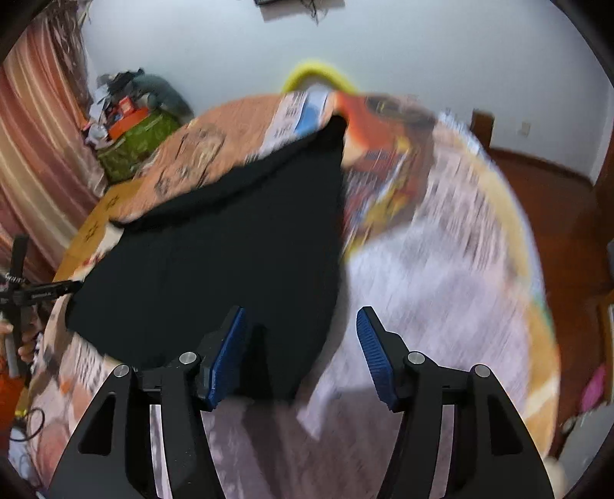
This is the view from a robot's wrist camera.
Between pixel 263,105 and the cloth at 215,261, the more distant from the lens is pixel 263,105.
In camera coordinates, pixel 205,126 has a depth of 20.8 inches.
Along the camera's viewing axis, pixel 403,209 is 7.9 inches out.
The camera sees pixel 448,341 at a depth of 4.6 inches.
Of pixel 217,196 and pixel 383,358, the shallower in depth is pixel 383,358.
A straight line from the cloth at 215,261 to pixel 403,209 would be 7.1 inches long.
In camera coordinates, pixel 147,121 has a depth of 43.3 inches.
